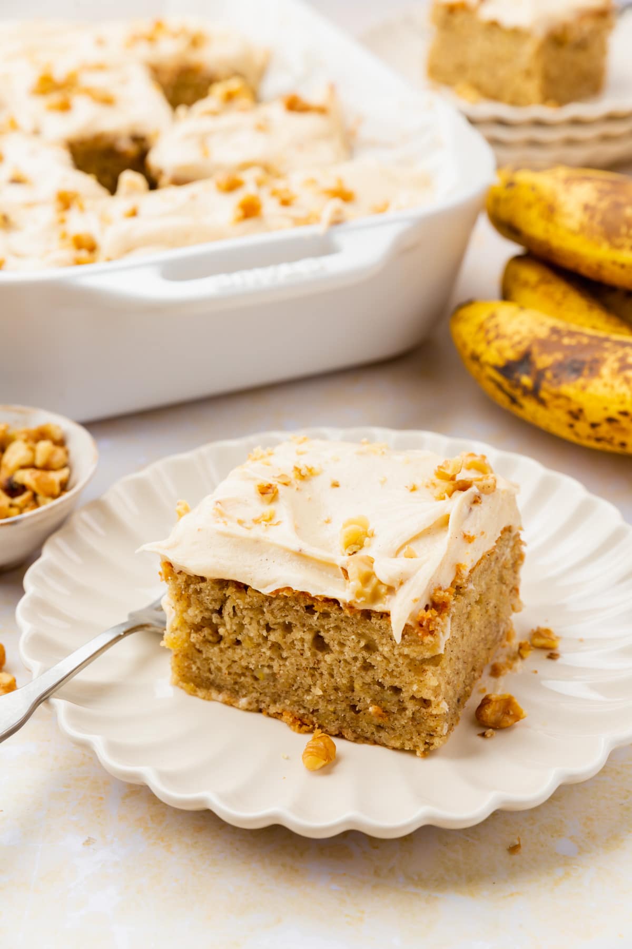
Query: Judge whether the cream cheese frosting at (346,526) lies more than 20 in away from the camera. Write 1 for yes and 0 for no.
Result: 0
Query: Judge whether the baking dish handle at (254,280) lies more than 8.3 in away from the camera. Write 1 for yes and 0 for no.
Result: 1
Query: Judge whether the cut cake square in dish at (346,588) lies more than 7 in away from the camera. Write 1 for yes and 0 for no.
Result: 1
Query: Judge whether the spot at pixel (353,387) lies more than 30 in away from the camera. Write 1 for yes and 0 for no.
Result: 0
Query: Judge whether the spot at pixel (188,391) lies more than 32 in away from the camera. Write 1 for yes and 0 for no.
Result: 0
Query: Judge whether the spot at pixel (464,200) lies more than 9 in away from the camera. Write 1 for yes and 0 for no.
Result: 1
